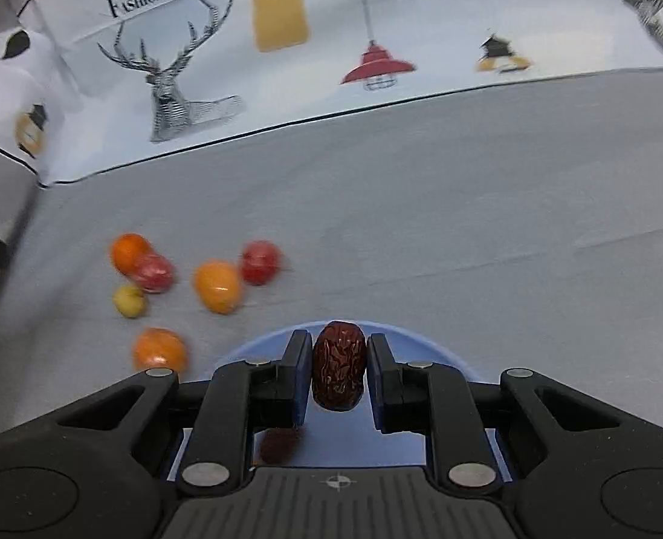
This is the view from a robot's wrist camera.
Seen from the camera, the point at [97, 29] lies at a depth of 48.0 centimetres.
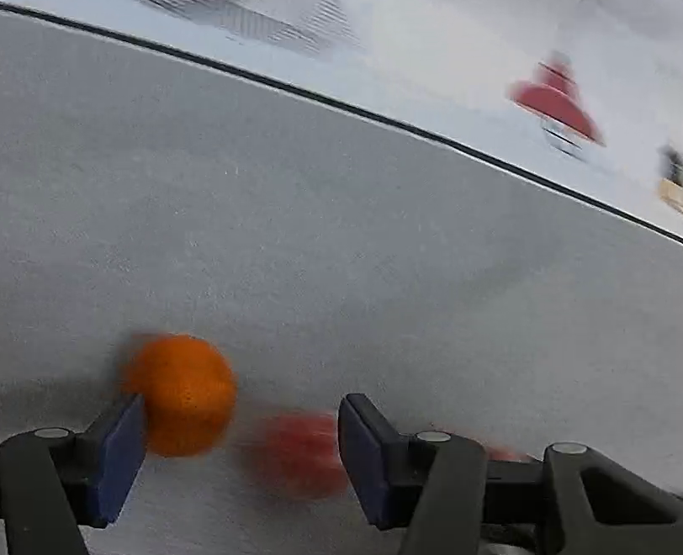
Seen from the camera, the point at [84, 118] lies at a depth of 22.5 centimetres.
